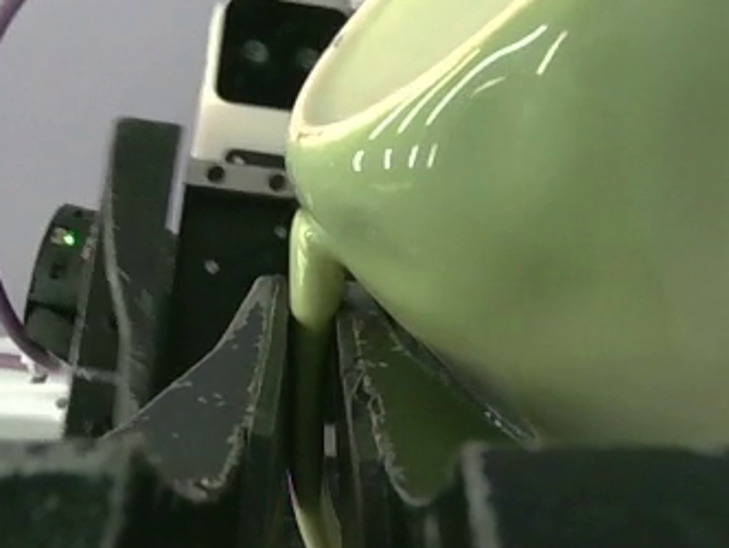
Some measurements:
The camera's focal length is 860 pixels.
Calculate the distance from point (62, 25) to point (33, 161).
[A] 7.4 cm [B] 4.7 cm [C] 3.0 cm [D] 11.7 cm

[D]

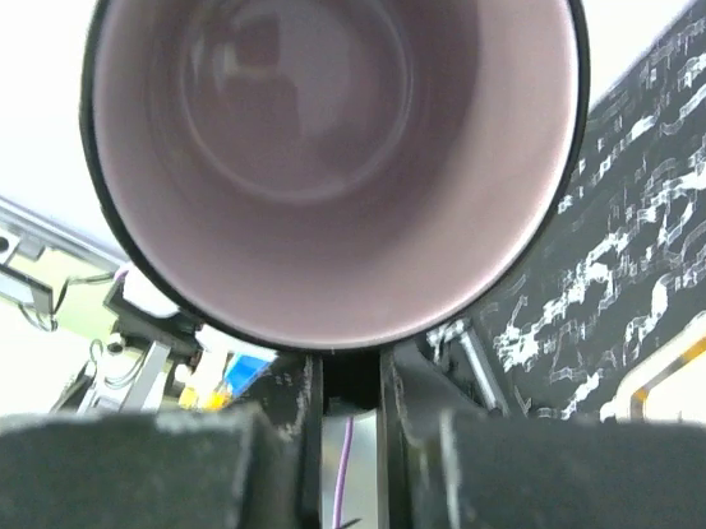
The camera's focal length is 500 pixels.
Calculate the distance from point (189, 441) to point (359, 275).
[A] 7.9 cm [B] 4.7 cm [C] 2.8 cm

[A]

